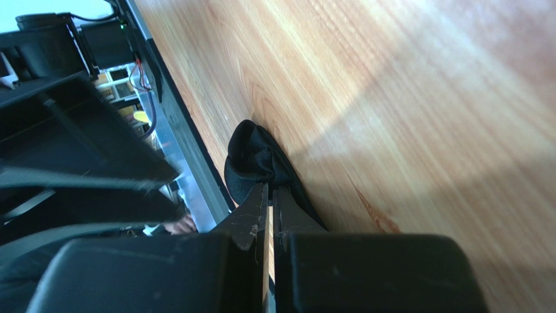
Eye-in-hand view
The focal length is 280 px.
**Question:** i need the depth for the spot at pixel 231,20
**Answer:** about 0.137 metres

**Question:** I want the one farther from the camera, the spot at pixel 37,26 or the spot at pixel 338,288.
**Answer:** the spot at pixel 37,26

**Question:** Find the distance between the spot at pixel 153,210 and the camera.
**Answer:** about 0.187 metres

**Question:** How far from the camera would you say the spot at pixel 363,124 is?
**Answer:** about 0.085 metres

